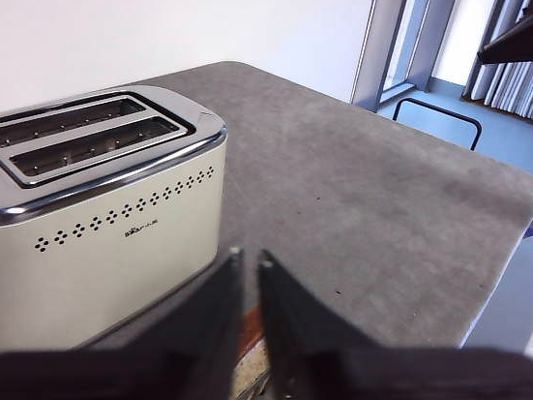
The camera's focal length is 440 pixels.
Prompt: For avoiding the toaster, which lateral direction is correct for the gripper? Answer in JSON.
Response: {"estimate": "right"}

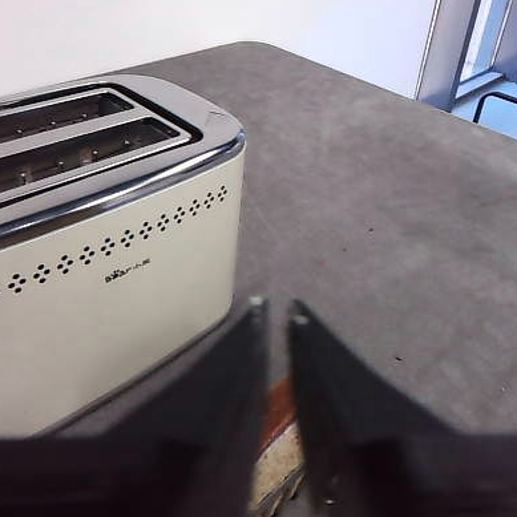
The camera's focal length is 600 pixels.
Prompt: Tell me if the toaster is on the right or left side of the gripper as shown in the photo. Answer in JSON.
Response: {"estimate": "left"}

